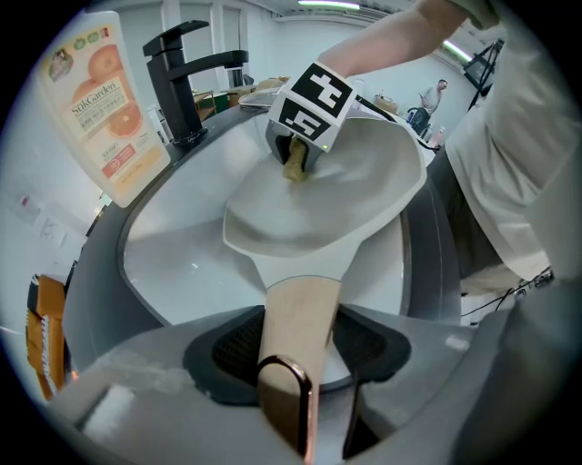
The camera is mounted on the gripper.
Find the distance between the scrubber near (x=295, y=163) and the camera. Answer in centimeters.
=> 25.4
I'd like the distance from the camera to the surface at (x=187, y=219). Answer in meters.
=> 0.177
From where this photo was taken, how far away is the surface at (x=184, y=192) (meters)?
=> 0.159
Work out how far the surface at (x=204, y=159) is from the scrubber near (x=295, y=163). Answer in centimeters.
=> 16.5
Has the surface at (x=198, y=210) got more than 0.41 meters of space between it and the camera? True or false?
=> False.
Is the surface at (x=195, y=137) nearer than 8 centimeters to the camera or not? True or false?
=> False.
